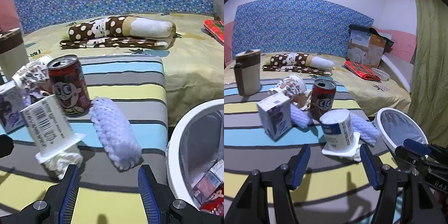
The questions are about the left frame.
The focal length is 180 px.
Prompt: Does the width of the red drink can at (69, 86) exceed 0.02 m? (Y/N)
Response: Y

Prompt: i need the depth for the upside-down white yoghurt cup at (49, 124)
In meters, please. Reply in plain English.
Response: The upside-down white yoghurt cup at (49, 124) sits about 0.188 m away.

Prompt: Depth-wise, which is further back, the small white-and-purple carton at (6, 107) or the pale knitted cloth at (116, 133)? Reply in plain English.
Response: The small white-and-purple carton is further away.

